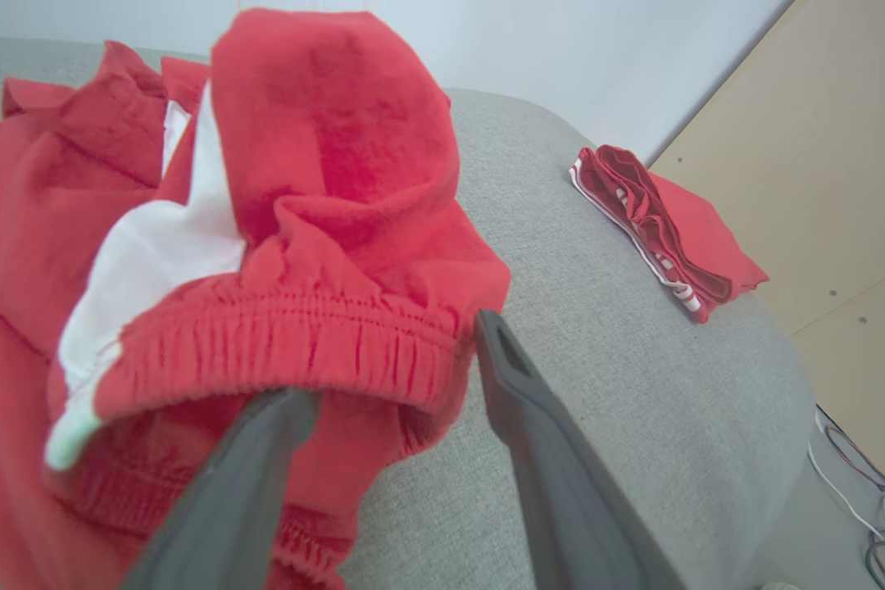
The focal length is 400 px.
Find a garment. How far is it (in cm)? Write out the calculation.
Location: (683, 240)
Endpoints: (600, 147), (734, 297)
Size in the image = √((734 - 600)² + (297 - 147)²) = 201 px
Real size ≈ 16.1 cm
Distance = focal length · real size / size in the image = 400 · 16.1 / 201 = 32.0 cm
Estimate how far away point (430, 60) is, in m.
0.578
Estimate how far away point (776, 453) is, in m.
0.270
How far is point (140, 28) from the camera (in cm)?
39.1
